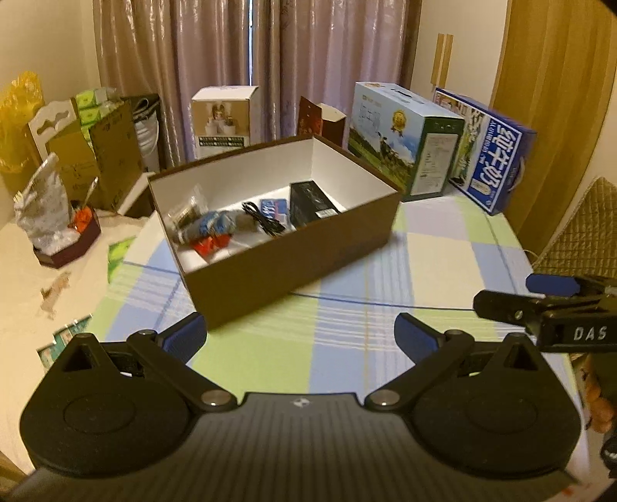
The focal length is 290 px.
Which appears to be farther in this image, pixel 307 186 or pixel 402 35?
pixel 402 35

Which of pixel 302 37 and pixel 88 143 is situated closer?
pixel 88 143

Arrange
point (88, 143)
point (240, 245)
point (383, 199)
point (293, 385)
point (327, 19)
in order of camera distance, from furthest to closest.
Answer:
1. point (327, 19)
2. point (88, 143)
3. point (240, 245)
4. point (383, 199)
5. point (293, 385)

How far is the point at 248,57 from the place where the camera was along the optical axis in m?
1.201

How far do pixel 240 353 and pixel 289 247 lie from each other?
5.80 inches

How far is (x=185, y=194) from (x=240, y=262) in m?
0.233

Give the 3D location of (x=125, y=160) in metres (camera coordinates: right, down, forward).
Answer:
(-0.799, -0.383, 1.095)

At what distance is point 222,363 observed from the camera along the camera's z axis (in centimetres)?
32.4

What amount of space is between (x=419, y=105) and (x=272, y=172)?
337 millimetres

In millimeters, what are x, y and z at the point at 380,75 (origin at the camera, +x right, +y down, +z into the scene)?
(404, -863, 1245)

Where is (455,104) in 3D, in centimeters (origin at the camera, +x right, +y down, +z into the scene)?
(37.5, -34.2, 56.9)

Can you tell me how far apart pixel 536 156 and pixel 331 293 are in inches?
30.31

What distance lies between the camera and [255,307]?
38.1 cm

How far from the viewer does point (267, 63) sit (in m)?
1.220

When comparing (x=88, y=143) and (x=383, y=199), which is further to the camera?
(x=88, y=143)

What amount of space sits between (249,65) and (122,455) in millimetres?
1539

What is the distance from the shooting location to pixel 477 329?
36.5 cm

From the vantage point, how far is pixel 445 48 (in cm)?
74.1

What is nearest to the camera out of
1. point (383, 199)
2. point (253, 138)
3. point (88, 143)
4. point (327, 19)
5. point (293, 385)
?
point (293, 385)

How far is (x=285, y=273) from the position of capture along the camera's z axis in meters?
0.371

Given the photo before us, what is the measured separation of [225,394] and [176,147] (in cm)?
171.8

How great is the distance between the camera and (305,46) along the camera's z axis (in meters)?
1.167

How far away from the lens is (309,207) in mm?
429
